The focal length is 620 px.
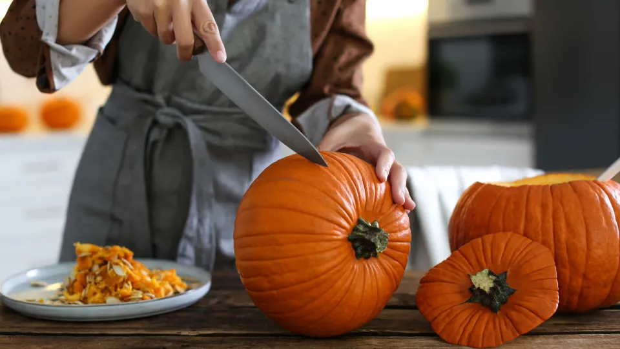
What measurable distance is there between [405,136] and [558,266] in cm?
261

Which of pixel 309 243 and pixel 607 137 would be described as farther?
pixel 607 137

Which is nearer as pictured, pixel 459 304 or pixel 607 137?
pixel 459 304

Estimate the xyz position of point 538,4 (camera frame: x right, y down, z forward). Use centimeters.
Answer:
(105, -78, 284)

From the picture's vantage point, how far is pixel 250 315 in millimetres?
804

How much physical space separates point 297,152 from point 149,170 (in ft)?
1.75

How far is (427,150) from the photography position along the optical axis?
328 cm

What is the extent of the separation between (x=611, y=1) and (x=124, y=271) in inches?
98.8

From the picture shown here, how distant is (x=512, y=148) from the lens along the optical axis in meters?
2.92

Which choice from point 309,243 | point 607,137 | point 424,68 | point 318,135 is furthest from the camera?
point 424,68

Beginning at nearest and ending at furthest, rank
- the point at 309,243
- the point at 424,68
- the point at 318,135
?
the point at 309,243 < the point at 318,135 < the point at 424,68

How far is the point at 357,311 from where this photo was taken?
2.27 feet

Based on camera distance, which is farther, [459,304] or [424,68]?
[424,68]

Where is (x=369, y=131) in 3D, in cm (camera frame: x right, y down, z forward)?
(9, -7, 94)

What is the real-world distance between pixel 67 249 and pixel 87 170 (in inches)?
6.5

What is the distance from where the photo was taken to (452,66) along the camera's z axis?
10.1 feet

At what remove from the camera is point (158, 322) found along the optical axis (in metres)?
0.77

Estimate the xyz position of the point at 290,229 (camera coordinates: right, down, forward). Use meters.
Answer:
(-0.02, 0.06, 0.68)

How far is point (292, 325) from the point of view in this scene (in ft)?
2.33

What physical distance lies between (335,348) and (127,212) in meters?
0.64

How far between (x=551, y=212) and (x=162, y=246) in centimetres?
73

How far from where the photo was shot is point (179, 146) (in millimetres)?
1184

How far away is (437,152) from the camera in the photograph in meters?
3.24
